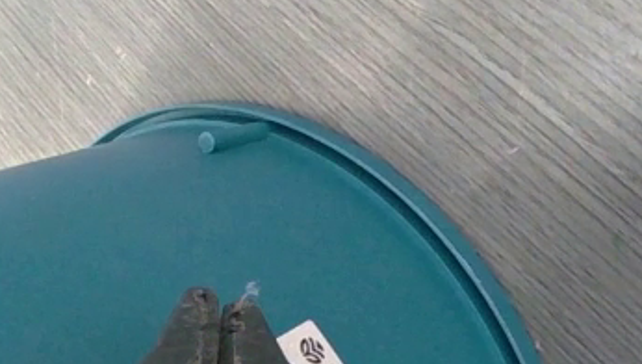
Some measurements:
### Estimate, in the real 3D scene, the distance from the surface at <616, 199> to the surface at <373, 134>.
(A) 111 millimeters
(B) 70 millimeters
(B) 70 millimeters

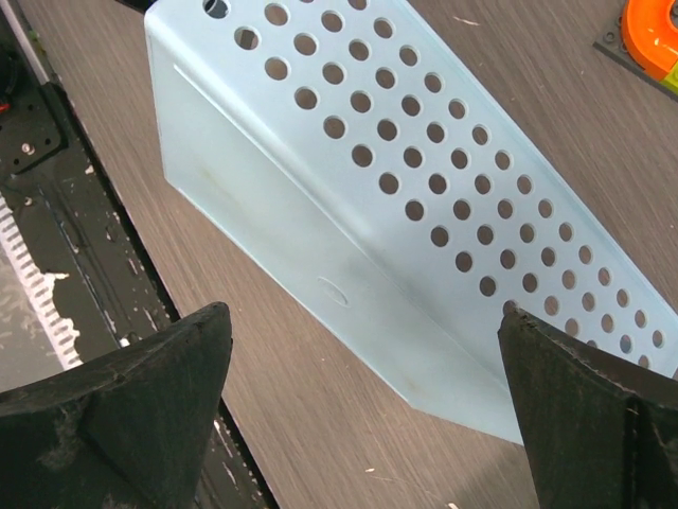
### Estimate, in the real 3D scene, the distance from the surface at <71, 267> to the surface at <135, 391>.
(A) 144 millimeters
(B) 307 millimeters
(C) 449 millimeters
(D) 210 millimeters
(C) 449 millimeters

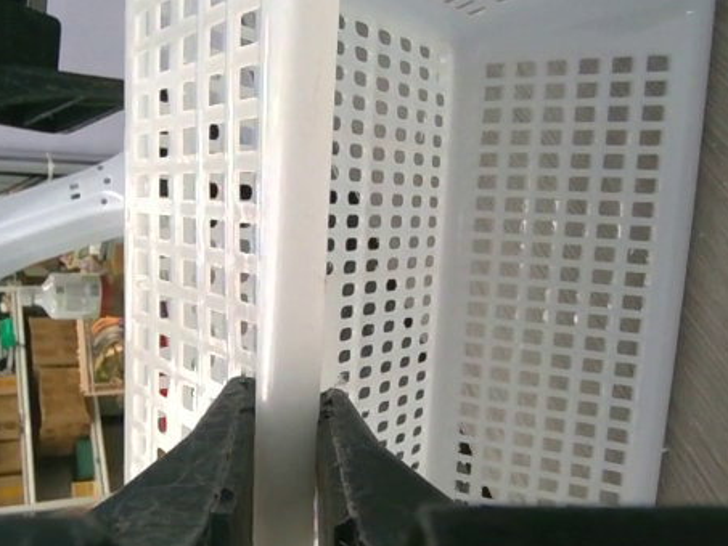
### Estimate, in the real 3D scene, the distance from the surface at <588, 16> to the surface at <669, 246>.
(A) 102 millimeters
(B) 42 millimeters
(C) 66 millimeters
(A) 102 millimeters

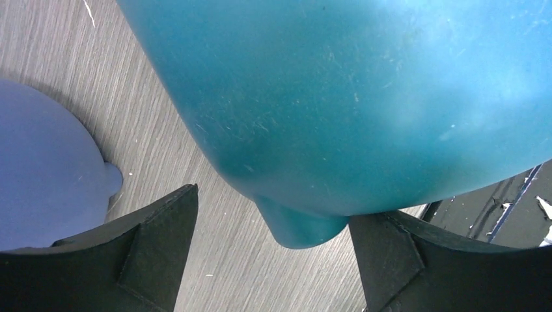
### Estimate, in the real 3D scene, the distance from the surface at <511, 110> to the surface at <105, 104>.
(A) 193 millimeters
(B) 315 millimeters
(B) 315 millimeters

